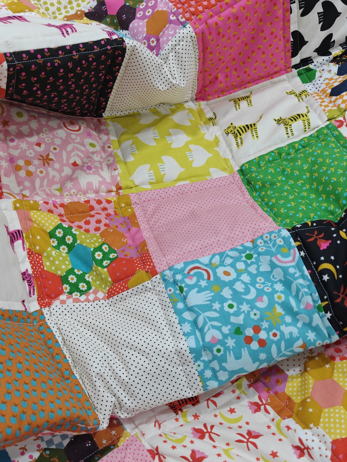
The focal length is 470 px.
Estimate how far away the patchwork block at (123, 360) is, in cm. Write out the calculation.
Opposite edges: (59, 305), (104, 428)
True size: about 12.8 cm
Size in the image = sqrt((104 - 59)^2 + (428 - 305)^2) = 131 px
Distance = focal length * true size / size in the image = 470 * 12.8 / 131 = 45.9 cm
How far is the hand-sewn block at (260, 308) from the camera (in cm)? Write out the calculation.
Opposite edges: (182, 332), (311, 280)
True size: about 13.1 cm
Size in the image = sqrt((311 - 182)^2 + (332 - 280)^2) = 139 px
Distance = focal length * true size / size in the image = 470 * 13.1 / 139 = 44.3 cm
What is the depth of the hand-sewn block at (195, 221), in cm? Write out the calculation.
Opposite edges: (151, 256), (269, 217)
True size: about 13.6 cm
Size in the image = sqrt((269 - 151)^2 + (256 - 217)^2) = 124 px
Distance = focal length * true size / size in the image = 470 * 13.6 / 124 = 51.5 cm
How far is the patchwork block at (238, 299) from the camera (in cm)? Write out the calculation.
Opposite edges: (182, 333), (312, 281)
True size: about 13.1 cm
Size in the image = sqrt((312 - 182)^2 + (333 - 281)^2) = 140 px
Distance = focal length * true size / size in the image = 470 * 13.1 / 140 = 44.0 cm
